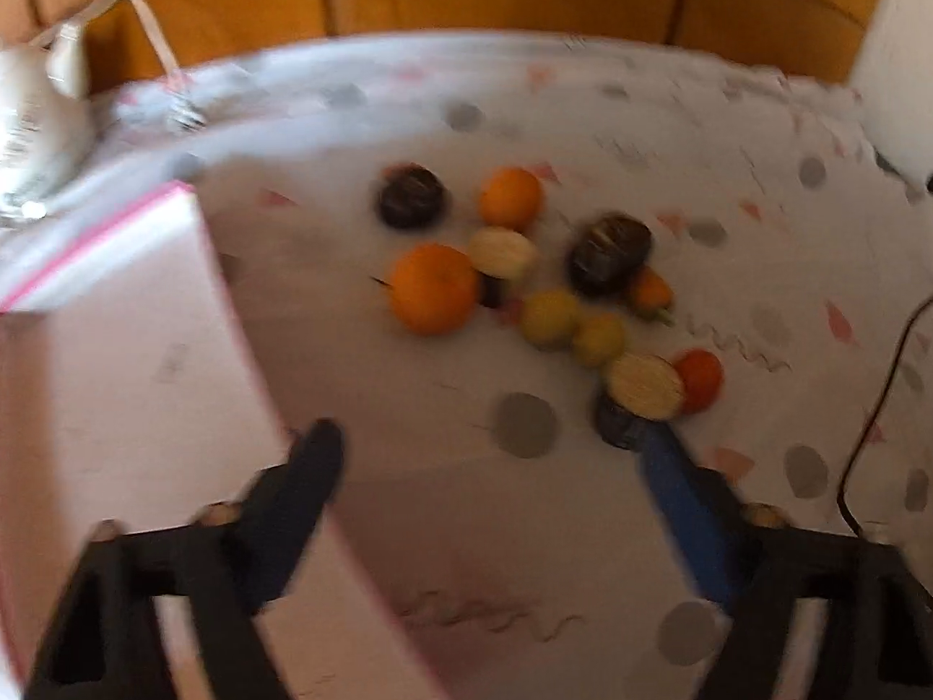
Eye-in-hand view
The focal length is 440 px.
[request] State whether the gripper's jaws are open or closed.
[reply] Open
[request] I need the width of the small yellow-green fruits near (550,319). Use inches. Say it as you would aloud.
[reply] one inch
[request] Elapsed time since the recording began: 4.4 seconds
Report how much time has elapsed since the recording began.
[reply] 4.4 seconds have elapsed since the recording began.
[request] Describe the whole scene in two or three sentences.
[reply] A group of fruit-like items in orange, yellow-green, red and dark brown sits on a pale cloth patterned with grey dots and pinkish triangles. A flat white object with pink edges lies on the left, near a white item with a cord, and wooden panelling is visible at the back. Two dark gripper fingers reach in from the bottom of the slightly blurry view.
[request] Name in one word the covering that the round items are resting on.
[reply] Tablecloth
